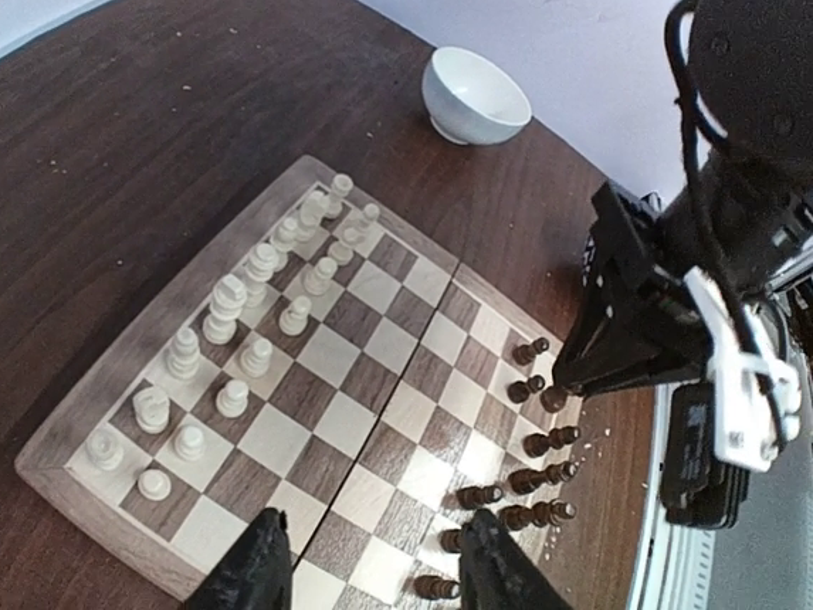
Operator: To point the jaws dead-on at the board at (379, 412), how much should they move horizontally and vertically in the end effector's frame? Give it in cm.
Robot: right: 0.2 / down: 9.4
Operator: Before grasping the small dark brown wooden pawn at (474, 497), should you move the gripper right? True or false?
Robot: True
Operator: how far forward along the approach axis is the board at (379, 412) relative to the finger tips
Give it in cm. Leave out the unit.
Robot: 15.4
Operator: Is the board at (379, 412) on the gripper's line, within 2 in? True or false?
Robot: False
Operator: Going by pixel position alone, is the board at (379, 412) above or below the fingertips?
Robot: Above
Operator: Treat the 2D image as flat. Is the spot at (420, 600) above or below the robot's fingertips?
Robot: Below
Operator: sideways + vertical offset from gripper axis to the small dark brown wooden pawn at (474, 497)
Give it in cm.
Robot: right: 5.8 / down: 13.3
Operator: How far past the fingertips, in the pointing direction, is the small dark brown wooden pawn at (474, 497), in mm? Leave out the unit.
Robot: 120
